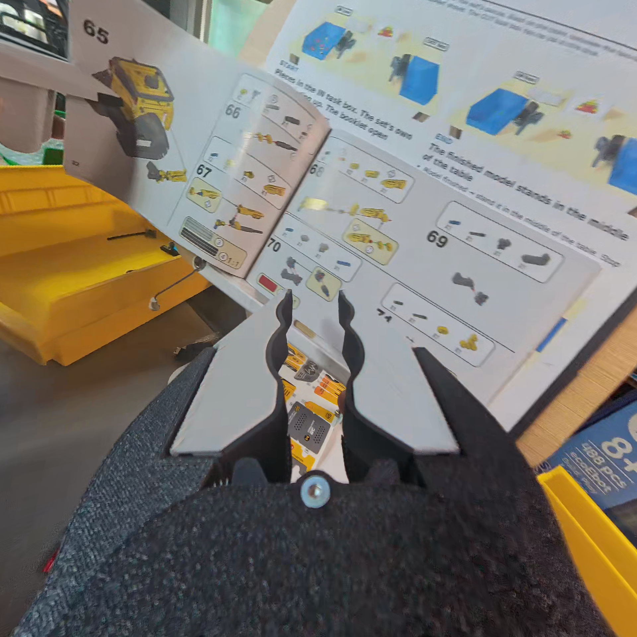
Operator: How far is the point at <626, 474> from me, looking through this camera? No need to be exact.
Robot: 0.25 meters.
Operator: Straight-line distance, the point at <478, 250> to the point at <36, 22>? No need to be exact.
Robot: 2.81 meters.
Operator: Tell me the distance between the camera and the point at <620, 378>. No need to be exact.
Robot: 0.15 meters.
